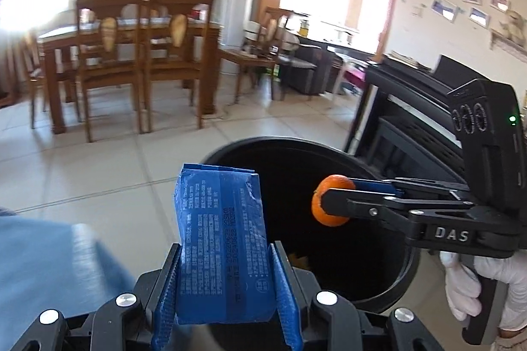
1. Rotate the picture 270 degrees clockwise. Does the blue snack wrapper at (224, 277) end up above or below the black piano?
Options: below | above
below
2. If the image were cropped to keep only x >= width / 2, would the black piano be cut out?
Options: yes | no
no
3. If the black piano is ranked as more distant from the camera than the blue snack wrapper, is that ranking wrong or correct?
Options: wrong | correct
correct
